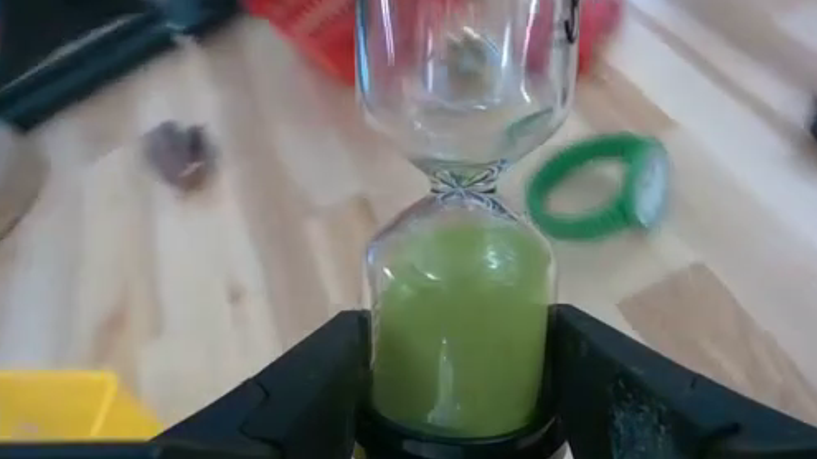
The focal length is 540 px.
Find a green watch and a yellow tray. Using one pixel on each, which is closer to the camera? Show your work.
Green watch: at (636, 205), depth ~ 24.9 cm
Yellow tray: at (5, 405), depth ~ 30.1 cm
Depths: 24.9 < 30.1
Closer: green watch
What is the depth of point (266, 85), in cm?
45.1
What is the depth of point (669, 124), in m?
0.303
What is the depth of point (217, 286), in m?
0.345
